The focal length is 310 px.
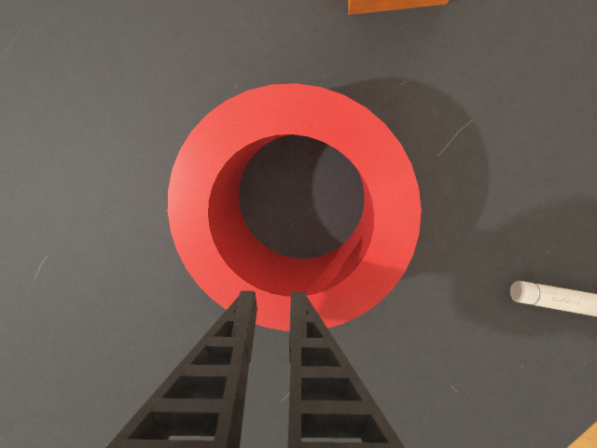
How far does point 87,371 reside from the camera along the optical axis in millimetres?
244

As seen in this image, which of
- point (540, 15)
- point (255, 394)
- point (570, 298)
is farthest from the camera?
point (255, 394)

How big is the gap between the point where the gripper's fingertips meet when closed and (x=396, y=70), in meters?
0.132

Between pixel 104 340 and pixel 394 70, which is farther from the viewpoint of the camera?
pixel 104 340

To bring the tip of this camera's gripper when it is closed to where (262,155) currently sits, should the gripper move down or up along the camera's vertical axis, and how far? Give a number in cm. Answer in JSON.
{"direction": "up", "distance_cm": 7.1}

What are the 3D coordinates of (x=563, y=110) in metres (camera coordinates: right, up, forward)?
(0.135, 0.058, 0.158)

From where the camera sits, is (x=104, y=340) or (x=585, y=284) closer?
(x=585, y=284)

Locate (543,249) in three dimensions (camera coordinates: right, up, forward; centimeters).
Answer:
(14.1, -1.5, 17.8)

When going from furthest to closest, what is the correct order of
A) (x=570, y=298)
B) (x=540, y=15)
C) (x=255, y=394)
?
(x=255, y=394) > (x=570, y=298) > (x=540, y=15)

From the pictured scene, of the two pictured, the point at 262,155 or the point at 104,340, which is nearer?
the point at 262,155

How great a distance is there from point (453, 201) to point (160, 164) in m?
0.175

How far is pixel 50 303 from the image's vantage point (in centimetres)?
22.9

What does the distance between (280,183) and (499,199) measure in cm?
12.4

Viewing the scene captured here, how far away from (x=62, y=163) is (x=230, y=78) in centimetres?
12.3

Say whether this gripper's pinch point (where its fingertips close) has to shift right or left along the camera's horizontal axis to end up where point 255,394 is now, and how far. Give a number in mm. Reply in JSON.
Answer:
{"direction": "left", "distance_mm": 22}

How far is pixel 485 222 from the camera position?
0.178 m

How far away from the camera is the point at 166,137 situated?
0.185 m

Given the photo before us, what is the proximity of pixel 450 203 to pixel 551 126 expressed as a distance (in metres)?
0.061

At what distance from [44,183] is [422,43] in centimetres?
24.2

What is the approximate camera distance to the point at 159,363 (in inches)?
9.18

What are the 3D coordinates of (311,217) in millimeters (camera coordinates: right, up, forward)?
(8, 4, 189)

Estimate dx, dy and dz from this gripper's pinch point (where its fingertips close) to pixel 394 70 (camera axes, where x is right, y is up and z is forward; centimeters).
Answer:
(6.0, 11.1, 3.6)

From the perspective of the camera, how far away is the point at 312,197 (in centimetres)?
18.5

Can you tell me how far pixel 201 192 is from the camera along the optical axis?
5.56 inches

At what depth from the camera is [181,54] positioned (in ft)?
0.561

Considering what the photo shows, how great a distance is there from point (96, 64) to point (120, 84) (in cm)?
1.7

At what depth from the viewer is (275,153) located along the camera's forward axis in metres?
0.180
